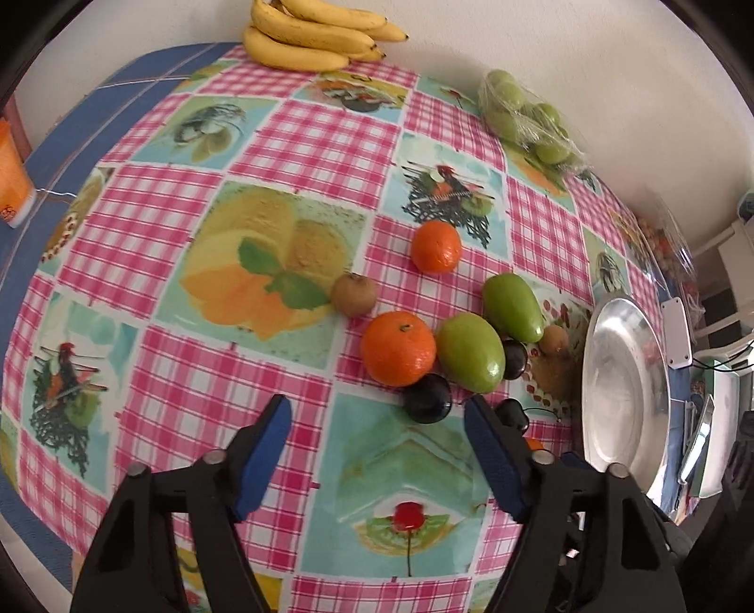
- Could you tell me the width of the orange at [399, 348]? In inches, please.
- 1.5 in
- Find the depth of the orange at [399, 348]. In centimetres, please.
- 14.2 cm
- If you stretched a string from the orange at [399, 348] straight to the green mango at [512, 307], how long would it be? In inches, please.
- 3.5 in
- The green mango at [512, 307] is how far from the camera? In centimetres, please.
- 17.5 cm
